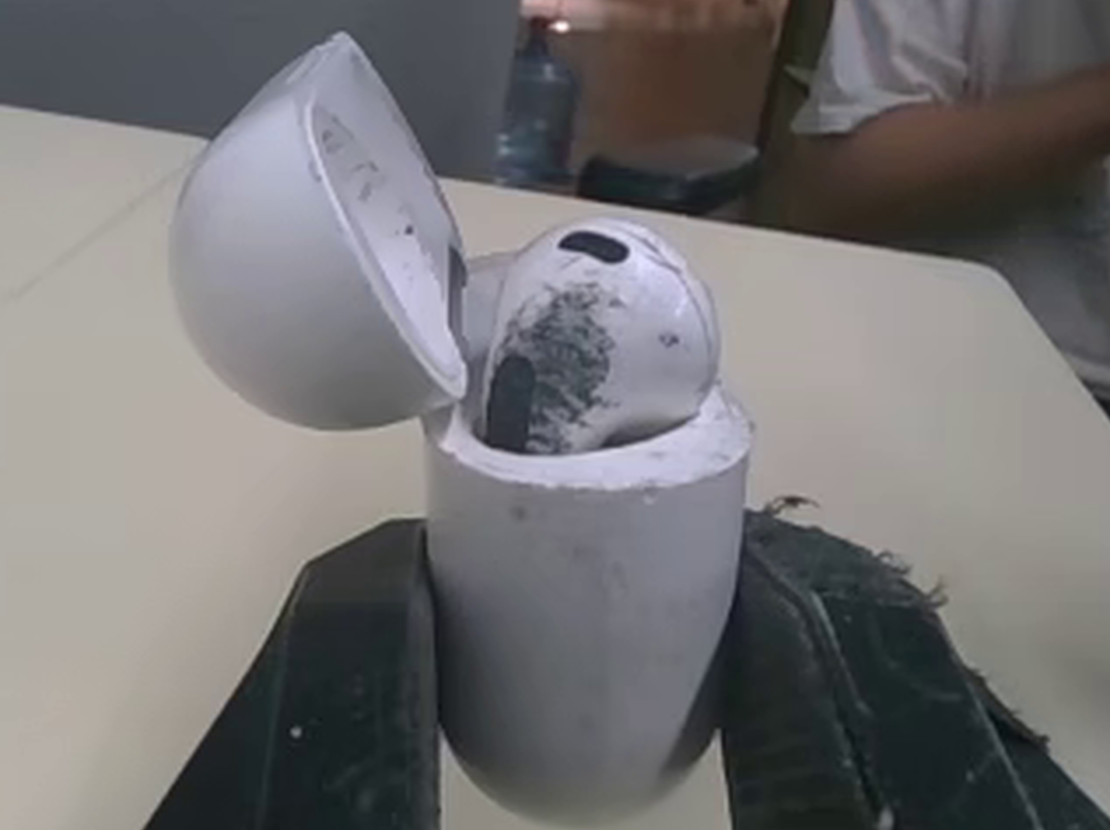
A hand sweeping in sideways from the left side of the frame would come level with which one first, the earbud seen at [607, 327] or the lid? Answer in JSON.
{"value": "the lid"}
A box must be placed so both the earbud seen at [607, 327] and the lid are to its right in the image. Which one should it sit just beside, the earbud seen at [607, 327] or the lid? Answer in JSON.
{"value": "the lid"}
